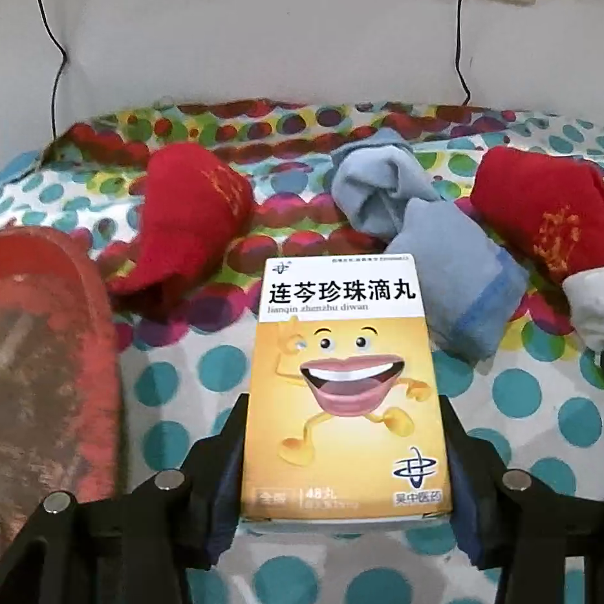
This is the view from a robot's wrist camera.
Input: With respect to the red tray seen at (24, 291), is the yellow box seen at (343, 429) on the right or the left as seen in the photo?
Output: right
Input: camera-relative depth of the red tray seen at (24, 291) versus the yellow box seen at (343, 429): farther or closer?
Output: farther
Input: Is the yellow box seen at (343, 429) narrow enough for the fingers, given they open to 3 centimetres? (Y/N)
Output: N
Input: In the frame, which way do you look from the red tray seen at (24, 291) to find the yellow box seen at (343, 429): down or up?
Output: down
